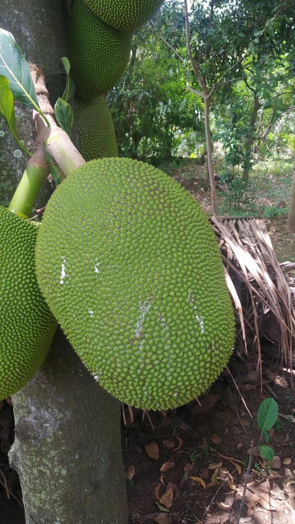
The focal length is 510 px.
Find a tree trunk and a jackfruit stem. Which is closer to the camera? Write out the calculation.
Tree trunk: pixel (210, 155), depth: about 403.6 cm
Jackfruit stem: pixel (29, 185), depth: about 92.6 cm
Depths: 92.6 < 403.6
Closer to the camera: jackfruit stem
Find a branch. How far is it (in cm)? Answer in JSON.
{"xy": [223, 76], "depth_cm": 349.2}
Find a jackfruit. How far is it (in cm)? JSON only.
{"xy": [136, 281], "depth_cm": 77.8}
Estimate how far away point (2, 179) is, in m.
1.03
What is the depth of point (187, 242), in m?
0.83
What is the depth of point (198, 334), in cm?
78.2
